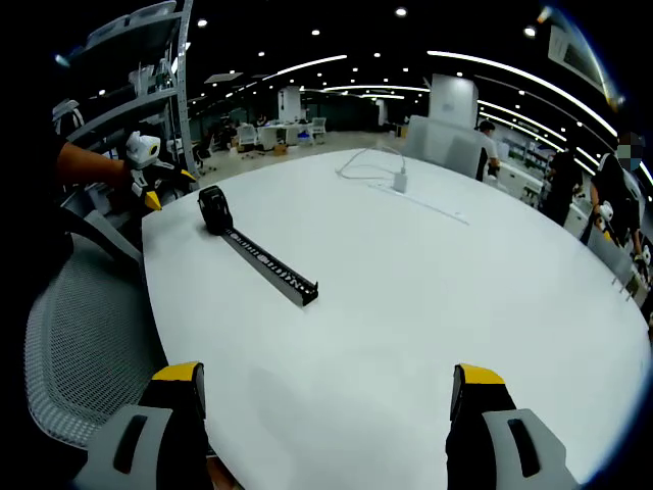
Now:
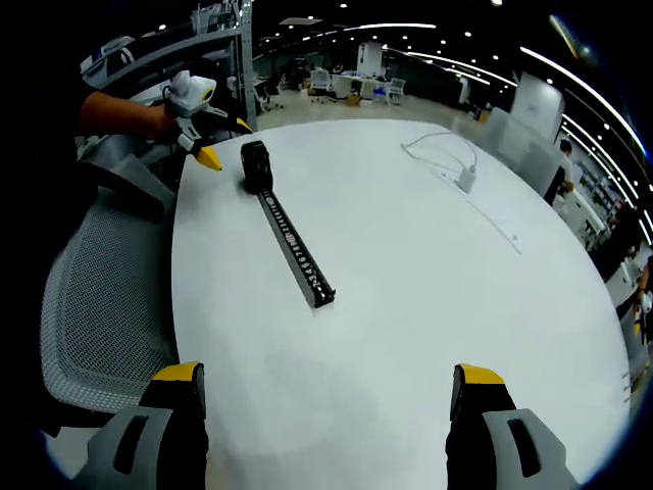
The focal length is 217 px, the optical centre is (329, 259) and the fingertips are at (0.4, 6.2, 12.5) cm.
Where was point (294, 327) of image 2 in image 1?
[286, 324]
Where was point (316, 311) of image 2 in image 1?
[305, 308]
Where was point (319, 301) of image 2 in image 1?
[307, 298]
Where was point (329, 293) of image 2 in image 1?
[312, 288]
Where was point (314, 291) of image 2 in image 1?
[299, 291]
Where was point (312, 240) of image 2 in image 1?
[282, 256]
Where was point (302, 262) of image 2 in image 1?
[279, 273]
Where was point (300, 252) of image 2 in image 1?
[275, 266]
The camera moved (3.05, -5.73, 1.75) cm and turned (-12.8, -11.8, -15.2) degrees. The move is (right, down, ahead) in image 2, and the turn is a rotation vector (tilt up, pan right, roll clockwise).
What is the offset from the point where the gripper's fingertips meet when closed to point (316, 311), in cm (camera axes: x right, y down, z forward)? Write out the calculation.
Same point in image 1: (305, 308)
Lens distortion: small
With the camera's turn undone = (305, 308) rotated by (12.8, 11.8, 15.2) degrees = (344, 257)
Shift in y = 257 − 311 = -54 px
Pixels from centre = 257 − 259 = -2 px
Depth = (focal length × move down − pixels from centre × move ahead) / shift = (217 × (-5.73) − (-2) × 1.75) / (-54) = (-1243.41 − (-3.5)) / (-54) = -1239.91 / (-54) = 23.0 cm
Right of the camera ≈ -1.4 cm
Down from the camera ≈ 5.7 cm
From the fingertips = (right, down, depth) − fingertips = (-1.4, 5.7, 23.0) − (0.4, 6.2, 12.5) = (-1.8, -0.5, 10.5) cm
Between the fingers? no
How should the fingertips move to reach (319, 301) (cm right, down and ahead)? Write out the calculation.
Same point in image 1: (307, 298)
Lens distortion: small
With the camera's turn undone = (307, 298) rotated by (12.8, 11.8, 15.2) degrees = (349, 248)
Shift in y = 248 − 301 = -53 px
Pixels from centre = 248 − 259 = -11 px
Depth = (focal length × move down − pixels from centre × move ahead) / shift = (217 × (-5.73) − (-11) × 1.75) / (-53) = (-1243.41 − (-19.25)) / (-53) = -1224.16 / (-53) = 23.1 cm
Right of the camera = (x − centre x) × depth / focal length = (319 − 329) × 23.1 / 217 = -1.1 cm
Down from the camera = (y − centre y) × depth / focal length = (301 − 259) × 23.1 / 217 = 4.5 cm
From the fingertips = (right, down, depth) − fingertips = (-1.1, 4.5, 23.1) − (0.4, 6.2, 12.5) = (-1.5, -1.7, 10.6) cm
Between the fingers? no
